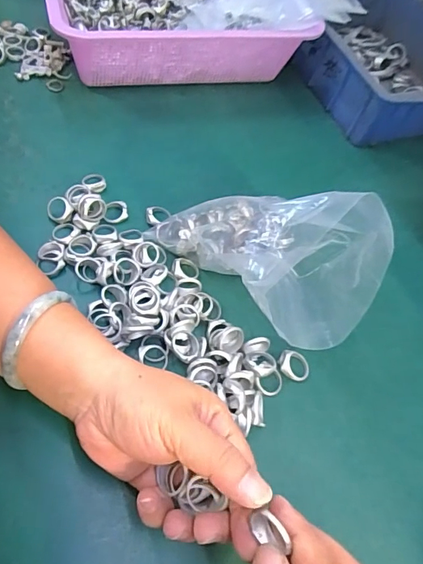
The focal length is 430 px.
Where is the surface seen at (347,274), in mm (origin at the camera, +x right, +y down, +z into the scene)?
(91, -7, 328)

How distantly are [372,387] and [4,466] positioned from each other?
27.5 centimetres

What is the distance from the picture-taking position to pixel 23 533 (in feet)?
0.821

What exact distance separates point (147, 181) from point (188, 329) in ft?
0.561

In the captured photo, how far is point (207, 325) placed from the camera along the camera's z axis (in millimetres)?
351

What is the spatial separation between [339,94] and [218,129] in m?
0.148

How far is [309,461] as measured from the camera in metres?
0.321

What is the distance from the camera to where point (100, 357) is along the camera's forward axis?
0.245 metres

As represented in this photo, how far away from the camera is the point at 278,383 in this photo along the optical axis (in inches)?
13.52

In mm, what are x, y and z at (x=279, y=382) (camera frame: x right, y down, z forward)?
(45, 75, 344)

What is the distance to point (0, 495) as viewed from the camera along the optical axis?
0.836ft

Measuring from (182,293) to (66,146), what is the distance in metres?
0.203

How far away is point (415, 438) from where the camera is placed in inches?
13.77

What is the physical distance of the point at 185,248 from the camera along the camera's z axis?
1.238ft

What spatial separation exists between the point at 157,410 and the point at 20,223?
9.22 inches

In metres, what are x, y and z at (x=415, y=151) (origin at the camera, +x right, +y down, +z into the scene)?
(0.222, -0.152, 0.532)

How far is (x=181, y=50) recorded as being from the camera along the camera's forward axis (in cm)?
44.8
